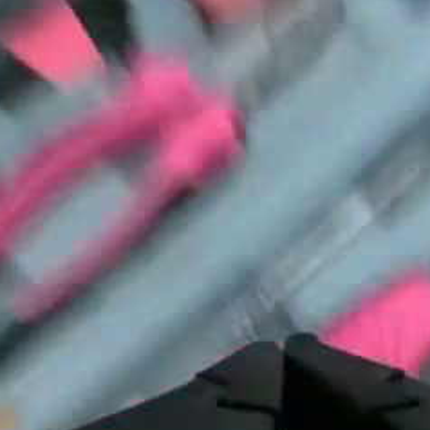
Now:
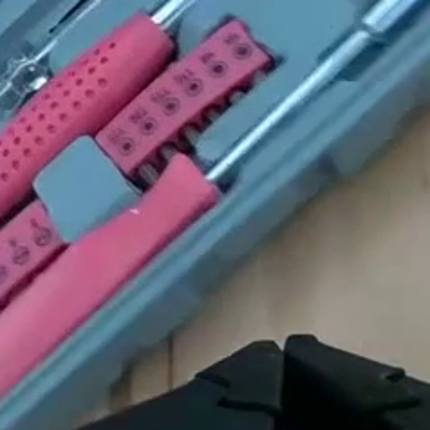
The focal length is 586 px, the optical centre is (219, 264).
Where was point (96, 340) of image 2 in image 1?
out of view
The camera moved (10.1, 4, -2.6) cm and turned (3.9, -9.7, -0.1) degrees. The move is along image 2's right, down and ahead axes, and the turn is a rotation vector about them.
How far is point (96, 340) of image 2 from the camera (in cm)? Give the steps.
Same point in image 1: out of view, so can't triangulate
Depth ≈ 13.5 cm
